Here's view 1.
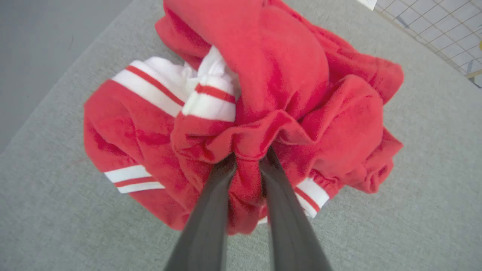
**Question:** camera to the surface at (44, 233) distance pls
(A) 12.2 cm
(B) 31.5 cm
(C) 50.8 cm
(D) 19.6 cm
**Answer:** A

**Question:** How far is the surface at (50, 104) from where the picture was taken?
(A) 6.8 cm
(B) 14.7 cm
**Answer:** B

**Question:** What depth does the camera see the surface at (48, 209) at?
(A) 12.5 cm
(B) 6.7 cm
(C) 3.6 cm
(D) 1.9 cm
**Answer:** A

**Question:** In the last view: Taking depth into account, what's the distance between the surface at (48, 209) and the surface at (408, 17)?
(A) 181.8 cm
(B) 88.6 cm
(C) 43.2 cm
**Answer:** B

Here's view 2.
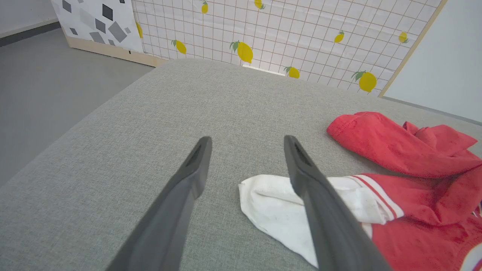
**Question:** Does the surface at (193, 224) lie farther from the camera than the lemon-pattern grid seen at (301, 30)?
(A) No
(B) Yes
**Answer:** A

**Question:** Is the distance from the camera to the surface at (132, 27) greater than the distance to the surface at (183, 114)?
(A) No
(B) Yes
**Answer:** B

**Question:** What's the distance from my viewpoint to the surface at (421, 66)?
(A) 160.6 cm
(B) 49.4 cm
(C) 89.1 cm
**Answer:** C

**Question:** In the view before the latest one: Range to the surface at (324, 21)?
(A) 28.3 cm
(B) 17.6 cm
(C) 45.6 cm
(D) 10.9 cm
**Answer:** B

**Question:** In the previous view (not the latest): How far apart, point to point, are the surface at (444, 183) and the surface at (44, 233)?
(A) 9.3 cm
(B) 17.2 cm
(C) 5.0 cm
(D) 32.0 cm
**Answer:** D

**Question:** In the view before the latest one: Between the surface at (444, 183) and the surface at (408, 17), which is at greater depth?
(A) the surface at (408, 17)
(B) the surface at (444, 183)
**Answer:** A

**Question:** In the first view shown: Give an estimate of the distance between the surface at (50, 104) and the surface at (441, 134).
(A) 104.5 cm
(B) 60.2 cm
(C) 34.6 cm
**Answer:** C

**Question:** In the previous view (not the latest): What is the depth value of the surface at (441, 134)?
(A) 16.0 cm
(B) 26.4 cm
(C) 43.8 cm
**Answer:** A

